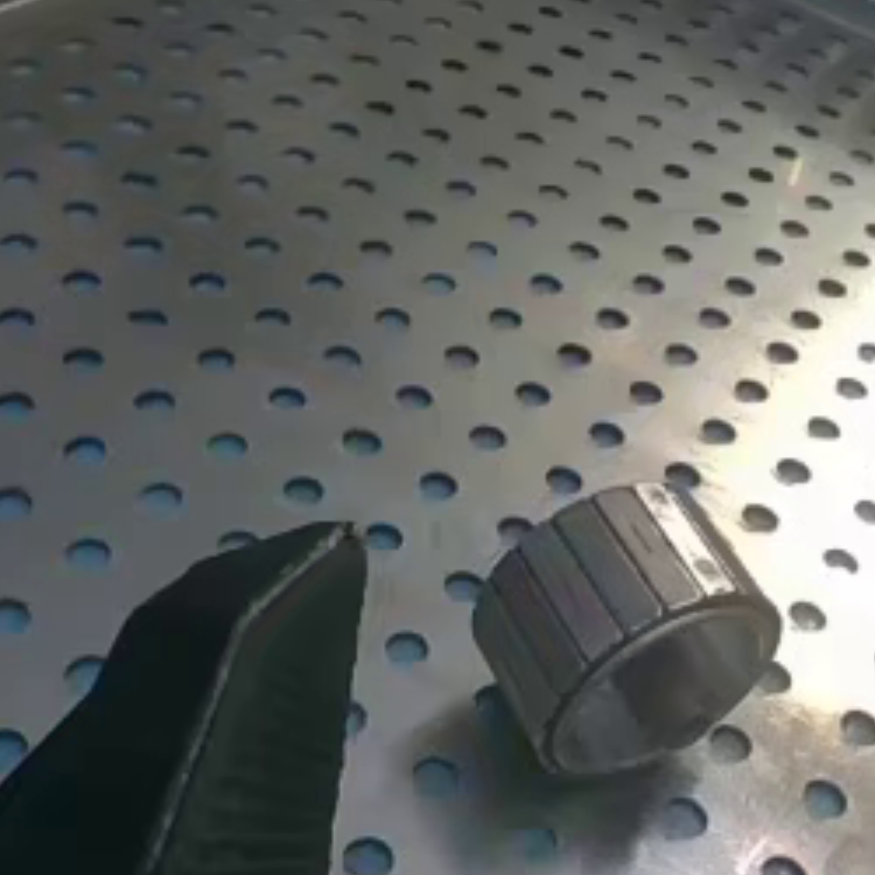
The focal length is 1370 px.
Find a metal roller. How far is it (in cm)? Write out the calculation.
Location: (624, 628)
Edges: (504, 696), (741, 560)
Apparent size = √((741 − 504)² + (696 − 560)²) = 273 px
Actual size ≈ 3.4 cm
Distance from the camera = focal length × actual size / apparent size = 1370 × 3.4 / 273 = 17.1 cm
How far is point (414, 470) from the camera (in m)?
0.217
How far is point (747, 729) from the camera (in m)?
0.193
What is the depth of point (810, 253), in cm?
29.0
